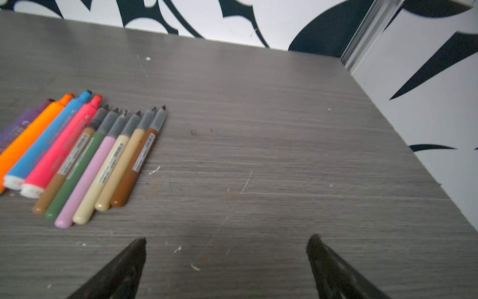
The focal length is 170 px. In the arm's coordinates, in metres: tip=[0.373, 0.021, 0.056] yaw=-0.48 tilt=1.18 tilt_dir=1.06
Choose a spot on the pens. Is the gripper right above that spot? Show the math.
Pens: at (85, 155)
Where the gripper would land: (222, 262)
Offset right in the image: about -0.131 m
Offset up in the image: about 0.077 m
Image right, in the arm's axes = (cos(yaw), sin(yaw)) = (cos(-0.48), sin(-0.48)) = (0.887, -0.462)
Image up, in the arm's axes = (-sin(yaw), cos(yaw)) = (0.462, 0.887)
Move = offset right * image right + offset up * image up = -0.131 * (0.887, -0.462) + 0.077 * (0.462, 0.887) = (-0.081, 0.129) m
New position = tip + move = (0.373, 0.021) + (-0.081, 0.129) = (0.292, 0.150) m
Distance to move = sqrt((-0.081)^2 + 0.129^2) = 0.152 m
Lined up (within 0.02 m)? 0.152 >= 0.02, so no
